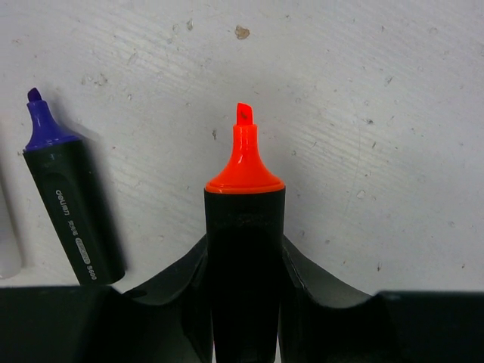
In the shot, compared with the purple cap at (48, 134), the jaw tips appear lower.
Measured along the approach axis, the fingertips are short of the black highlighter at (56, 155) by 1.3 cm.
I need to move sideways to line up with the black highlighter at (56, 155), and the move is 8.5 cm left.
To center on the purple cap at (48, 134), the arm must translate left.
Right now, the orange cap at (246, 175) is 5.2 cm from the gripper tips.
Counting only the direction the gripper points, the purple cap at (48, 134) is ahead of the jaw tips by 2.1 cm.
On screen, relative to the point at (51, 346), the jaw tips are higher.
